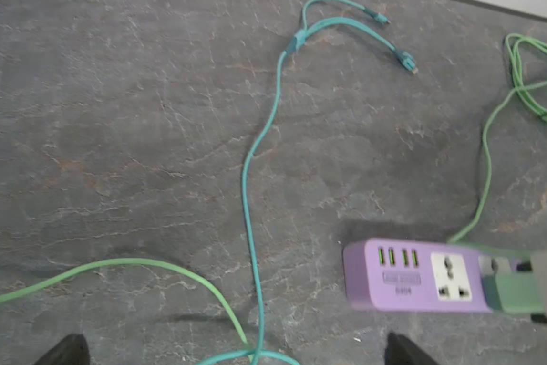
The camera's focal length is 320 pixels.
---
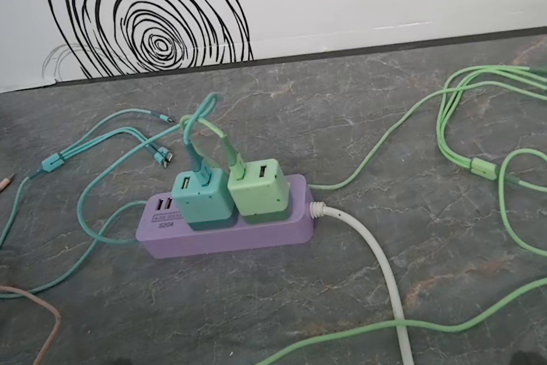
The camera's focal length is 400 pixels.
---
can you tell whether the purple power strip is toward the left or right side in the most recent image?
left
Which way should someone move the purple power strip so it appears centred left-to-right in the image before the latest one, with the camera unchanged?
left
